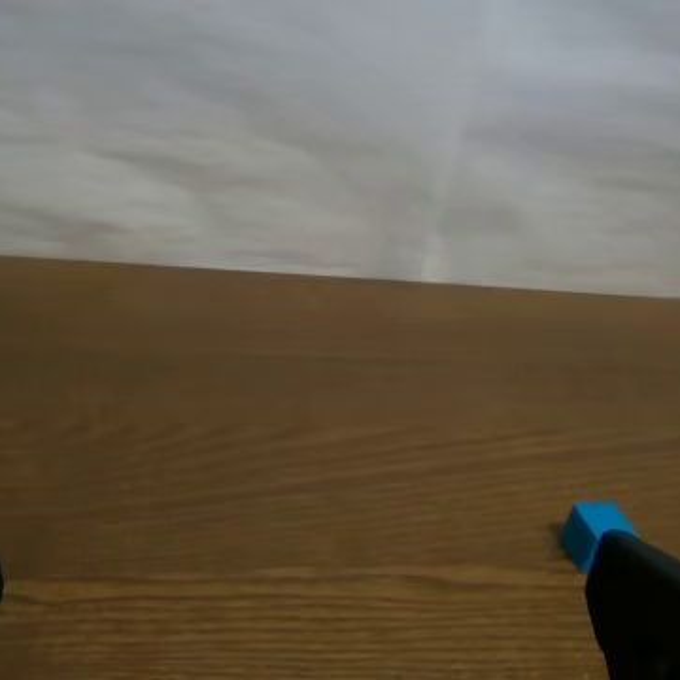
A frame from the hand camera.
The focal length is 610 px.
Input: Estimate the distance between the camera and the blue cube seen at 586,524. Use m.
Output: 0.345
